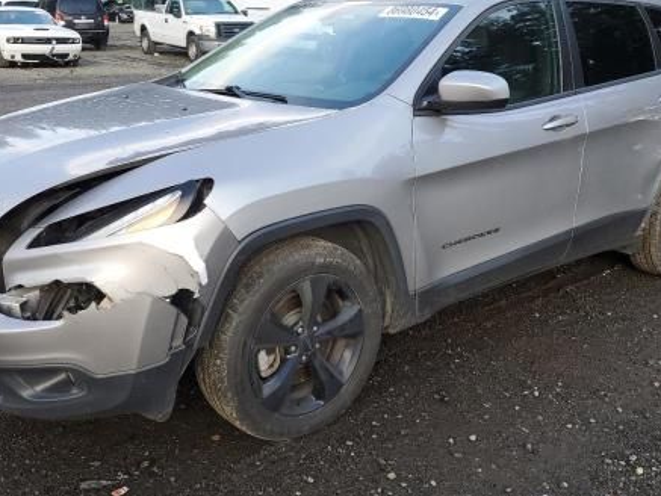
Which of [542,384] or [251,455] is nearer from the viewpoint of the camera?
[251,455]

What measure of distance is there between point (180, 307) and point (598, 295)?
2.84 meters

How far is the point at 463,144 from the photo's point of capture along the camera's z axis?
3.29 metres

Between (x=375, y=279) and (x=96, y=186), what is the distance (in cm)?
121

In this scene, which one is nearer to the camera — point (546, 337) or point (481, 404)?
point (481, 404)

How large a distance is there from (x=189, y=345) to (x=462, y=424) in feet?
4.06

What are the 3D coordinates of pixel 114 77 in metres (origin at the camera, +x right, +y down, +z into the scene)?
(-4.74, -3.73, 16.78)

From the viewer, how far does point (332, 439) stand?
3103 millimetres

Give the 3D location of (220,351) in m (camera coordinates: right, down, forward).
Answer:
(-0.39, 0.37, 2.75)

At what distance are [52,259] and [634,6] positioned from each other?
3.56m

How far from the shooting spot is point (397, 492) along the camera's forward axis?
279cm

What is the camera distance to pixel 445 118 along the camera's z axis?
3.25 metres

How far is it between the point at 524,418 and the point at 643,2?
2.67m

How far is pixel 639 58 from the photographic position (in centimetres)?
431

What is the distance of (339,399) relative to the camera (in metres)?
3.15

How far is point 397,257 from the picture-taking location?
3149 millimetres

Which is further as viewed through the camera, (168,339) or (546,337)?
(546,337)

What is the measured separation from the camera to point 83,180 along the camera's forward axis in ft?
8.59

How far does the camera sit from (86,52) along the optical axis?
24.9 m

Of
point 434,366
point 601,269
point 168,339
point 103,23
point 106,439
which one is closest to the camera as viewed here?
point 168,339

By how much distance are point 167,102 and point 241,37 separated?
1.11m

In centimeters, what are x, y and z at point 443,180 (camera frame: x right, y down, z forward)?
(48, -28, 324)

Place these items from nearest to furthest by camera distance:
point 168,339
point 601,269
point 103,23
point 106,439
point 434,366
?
point 168,339 < point 106,439 < point 434,366 < point 601,269 < point 103,23
